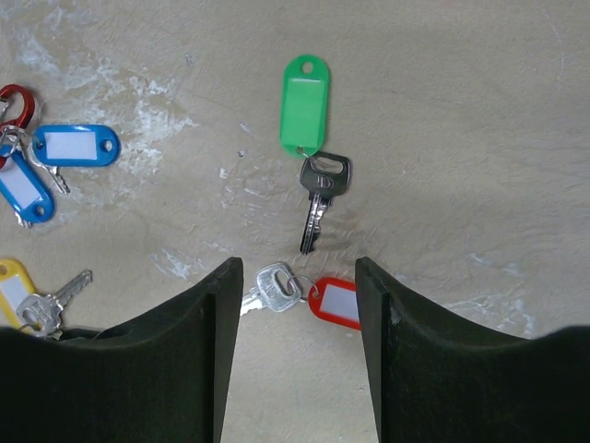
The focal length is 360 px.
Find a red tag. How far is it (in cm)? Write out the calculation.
Position in the image: (337, 303)
Edge pixels: (331, 322), (343, 279)
Size in the image = sqrt((343 - 331)**2 + (322 - 279)**2) = 45 px
Actual size ~ 2.3 cm
Depth = focal length * actual size / size in the image = 360 * 2.3 / 45 = 18.4 cm
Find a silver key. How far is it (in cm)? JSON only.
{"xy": [277, 287], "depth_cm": 19.1}
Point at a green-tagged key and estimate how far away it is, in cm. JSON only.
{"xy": [305, 103], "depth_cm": 17.5}
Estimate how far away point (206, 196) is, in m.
0.191
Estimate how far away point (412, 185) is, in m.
0.177
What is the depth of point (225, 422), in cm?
20.9
